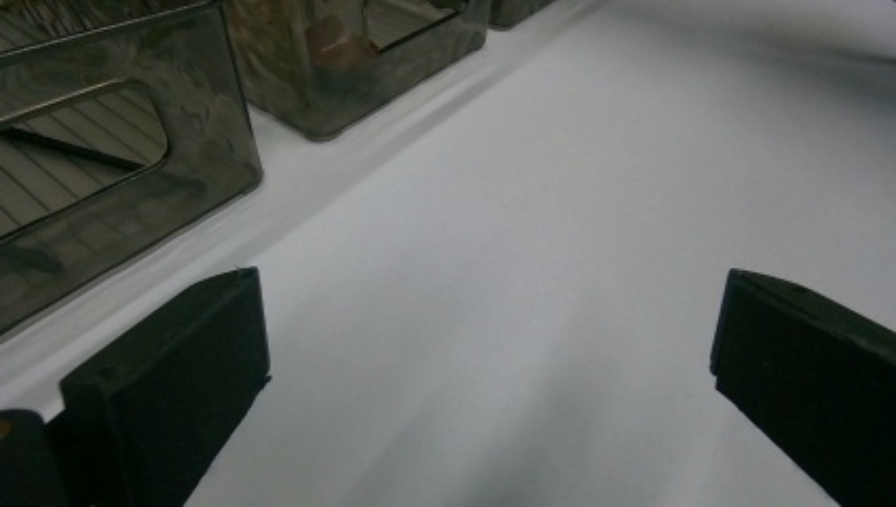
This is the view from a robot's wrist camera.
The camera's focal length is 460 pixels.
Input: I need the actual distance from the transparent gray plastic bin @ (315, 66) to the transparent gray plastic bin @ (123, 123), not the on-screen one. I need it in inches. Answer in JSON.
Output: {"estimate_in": 4.1}
